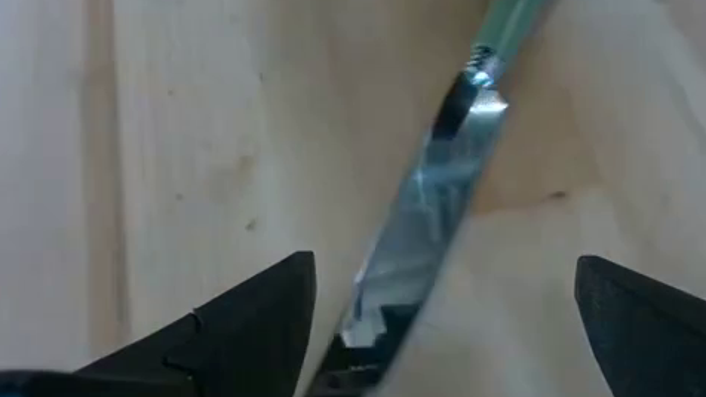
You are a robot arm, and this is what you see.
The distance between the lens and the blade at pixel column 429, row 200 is 13.3cm.
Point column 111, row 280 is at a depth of 13.5cm.
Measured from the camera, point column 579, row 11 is 15.1cm away.
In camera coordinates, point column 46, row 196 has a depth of 14.7cm.
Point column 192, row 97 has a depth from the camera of 15.5cm.
